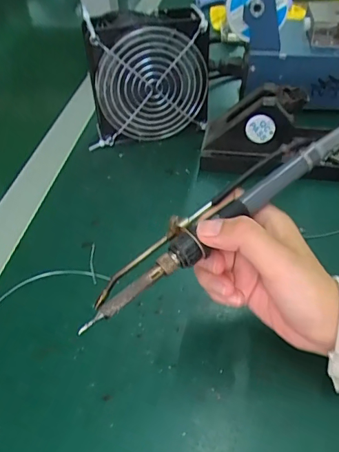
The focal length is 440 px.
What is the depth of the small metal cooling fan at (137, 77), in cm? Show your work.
Endpoints: (145, 13), (145, 141)
Actual span ≈ 13.5 cm
Span in pixels = 141 − 13 = 128 px
Distance = focal length × actual span / span in pixels = 440 × 13.5 / 128 = 46.4 cm
